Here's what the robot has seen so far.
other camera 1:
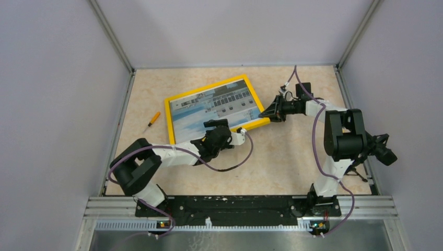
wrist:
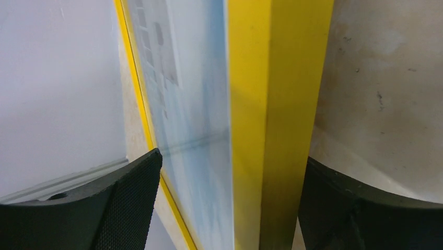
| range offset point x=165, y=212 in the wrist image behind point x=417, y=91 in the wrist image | 41 centimeters. |
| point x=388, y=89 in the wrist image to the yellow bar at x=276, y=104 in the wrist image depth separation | 4 centimeters. |
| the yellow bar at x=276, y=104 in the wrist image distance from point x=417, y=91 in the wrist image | 8 centimeters. |
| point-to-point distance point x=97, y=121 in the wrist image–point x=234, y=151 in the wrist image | 59 centimeters. |
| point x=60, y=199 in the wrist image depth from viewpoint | 7 centimeters. |
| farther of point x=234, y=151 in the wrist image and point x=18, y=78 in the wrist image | Point x=18, y=78 in the wrist image. |
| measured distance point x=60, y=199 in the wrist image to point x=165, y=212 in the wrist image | 49 centimeters. |
